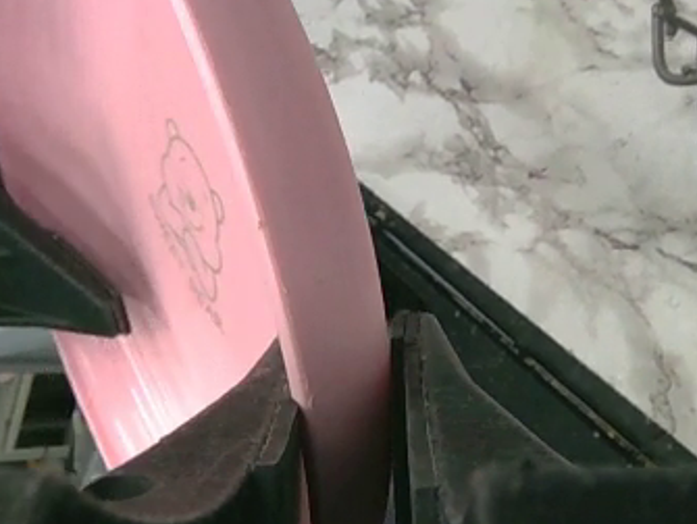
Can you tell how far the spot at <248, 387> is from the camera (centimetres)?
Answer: 10.7 centimetres
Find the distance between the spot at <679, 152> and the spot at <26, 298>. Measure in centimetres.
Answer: 31.4 centimetres
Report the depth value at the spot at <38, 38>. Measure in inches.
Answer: 8.7 inches
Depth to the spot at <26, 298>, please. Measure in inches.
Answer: 9.4 inches
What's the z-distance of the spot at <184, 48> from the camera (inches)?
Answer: 6.5 inches
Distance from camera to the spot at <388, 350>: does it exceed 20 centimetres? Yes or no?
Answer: no
